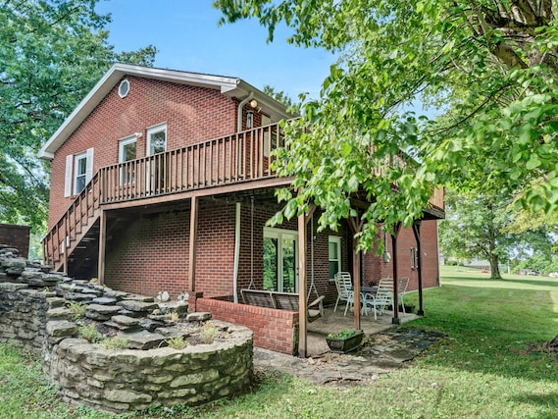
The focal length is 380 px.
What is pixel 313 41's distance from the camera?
6293 millimetres

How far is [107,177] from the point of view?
407 inches

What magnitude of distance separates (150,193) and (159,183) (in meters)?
0.43

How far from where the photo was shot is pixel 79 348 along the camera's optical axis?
14.3ft

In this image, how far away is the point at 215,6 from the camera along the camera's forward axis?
4.24 metres

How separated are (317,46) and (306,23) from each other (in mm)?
1676

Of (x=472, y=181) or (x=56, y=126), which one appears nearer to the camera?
(x=472, y=181)

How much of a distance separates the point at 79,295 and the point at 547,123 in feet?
22.9

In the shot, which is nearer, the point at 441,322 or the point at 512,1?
the point at 512,1

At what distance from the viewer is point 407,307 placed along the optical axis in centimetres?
1153

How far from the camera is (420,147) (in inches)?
150

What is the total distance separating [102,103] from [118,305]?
917cm

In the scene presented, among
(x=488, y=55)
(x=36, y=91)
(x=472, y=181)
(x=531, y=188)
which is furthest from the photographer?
(x=36, y=91)

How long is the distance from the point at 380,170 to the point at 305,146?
430cm

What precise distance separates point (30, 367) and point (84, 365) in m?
1.85

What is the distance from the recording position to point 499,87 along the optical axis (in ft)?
15.9

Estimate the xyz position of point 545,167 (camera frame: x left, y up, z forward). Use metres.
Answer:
(-1.54, 0.24, 2.21)

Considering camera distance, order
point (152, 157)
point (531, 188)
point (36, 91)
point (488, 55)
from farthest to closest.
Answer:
point (36, 91), point (152, 157), point (488, 55), point (531, 188)

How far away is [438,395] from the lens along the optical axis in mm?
4607

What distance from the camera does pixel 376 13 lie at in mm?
7188

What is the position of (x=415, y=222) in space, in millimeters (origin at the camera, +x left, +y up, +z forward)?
(-4001, -375, 11214)

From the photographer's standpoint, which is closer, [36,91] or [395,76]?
[395,76]

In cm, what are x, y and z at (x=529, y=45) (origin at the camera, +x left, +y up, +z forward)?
(-266, 174, 408)
